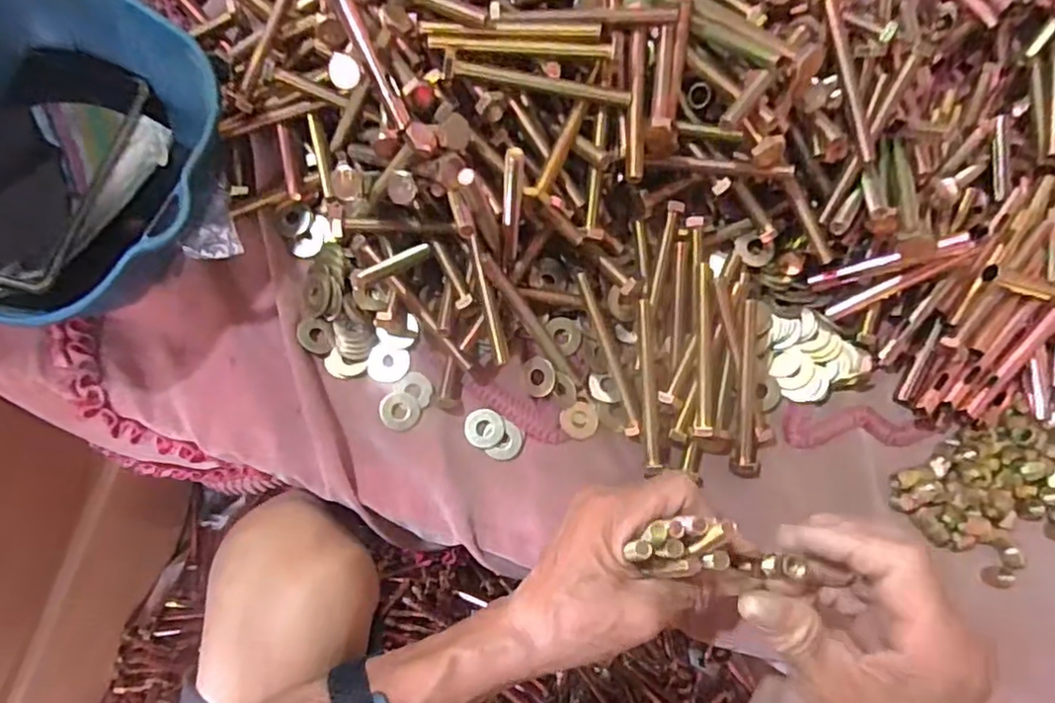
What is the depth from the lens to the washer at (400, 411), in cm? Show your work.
Edges: (378, 411), (422, 411)
Real size across the view: about 2.8 cm
Size in the image = 422 - 378 = 44 px
Focal length: about 650 px
Depth = focal length * real size / size in the image = 650 * 2.8 / 44 = 41.4 cm
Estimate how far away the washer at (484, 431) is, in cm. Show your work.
Edges: (484, 408), (484, 450)
Real size across the view: about 2.7 cm
Size in the image = 450 - 408 = 42 px
Depth = focal length * real size / size in the image = 650 * 2.7 / 42 = 41.8 cm
